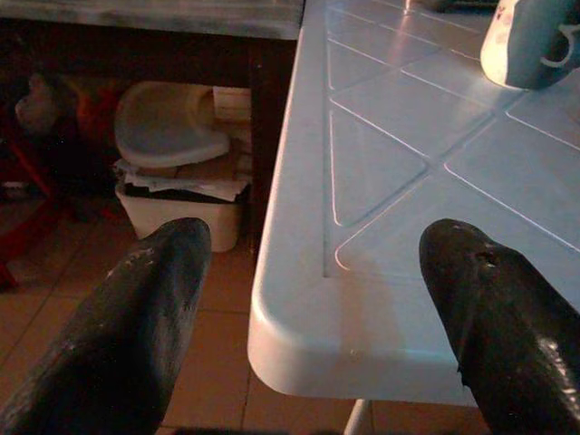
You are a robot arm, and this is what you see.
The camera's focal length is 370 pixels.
<question>Please tell me whether the point at (35, 44) or the point at (496, 204) is farther from the camera. Reply in plain English.</question>
<answer>Ranking the point at (35, 44) and the point at (496, 204) by depth, the farther comes out as the point at (35, 44).</answer>
<question>Please tell me whether the point at (539, 38) or the point at (217, 108) is farther from the camera. Reply in plain English.</question>
<answer>Ranking the point at (539, 38) and the point at (217, 108) by depth, the farther comes out as the point at (217, 108).</answer>
<question>Please tell me whether the point at (173, 124) or the point at (283, 215) is farther from the camera. Reply in plain English.</question>
<answer>Ranking the point at (173, 124) and the point at (283, 215) by depth, the farther comes out as the point at (173, 124).</answer>
<question>Estimate how far from the lens the point at (348, 244) is. Reply in plain English.</question>
<answer>The image puts the point at (348, 244) at a depth of 16.0 centimeters.</answer>
<question>What's the spatial distance between the point at (173, 124) and the point at (35, 44)? Reply in plain English.</question>
<answer>The 3D distance between the point at (173, 124) and the point at (35, 44) comes to 40.0 centimeters.</answer>
